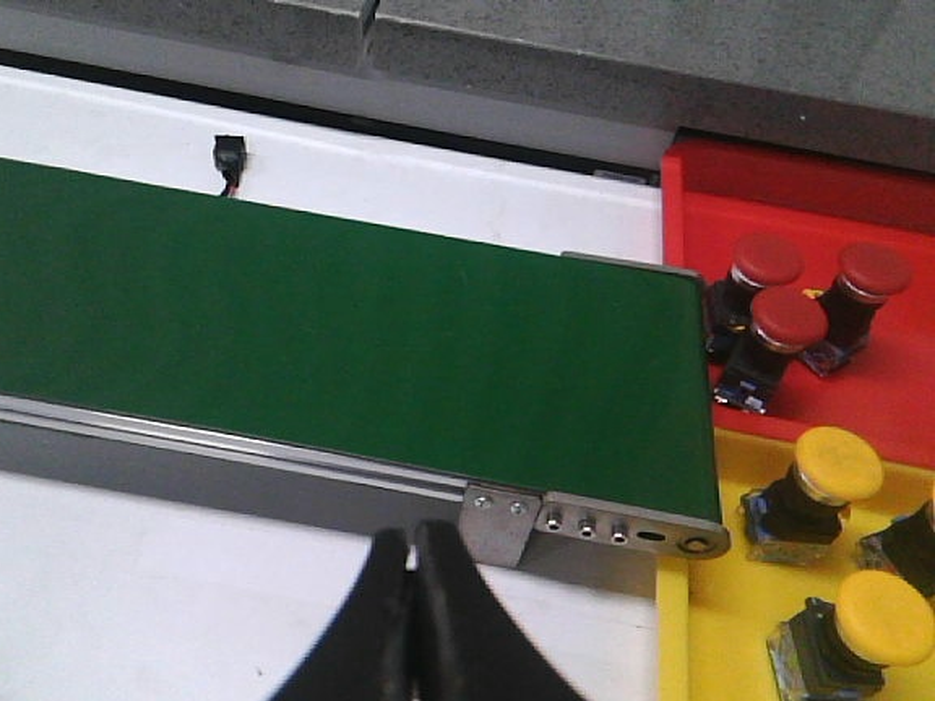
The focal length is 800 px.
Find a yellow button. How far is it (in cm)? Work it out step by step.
Location: (882, 617)
Edge pixels: (884, 571), (884, 664)
Apparent size = 664 - 571 = 93 px
Physical size ≈ 3.6 cm
Distance from the camera = focal length × physical size / apparent size = 800 × 3.6 / 93 = 31.0 cm
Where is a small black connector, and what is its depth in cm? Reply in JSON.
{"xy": [229, 146], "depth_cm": 55.5}
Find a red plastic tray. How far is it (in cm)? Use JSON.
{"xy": [728, 190], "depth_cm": 57.5}
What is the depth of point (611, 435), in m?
0.363
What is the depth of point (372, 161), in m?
0.583
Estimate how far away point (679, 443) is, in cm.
36.3
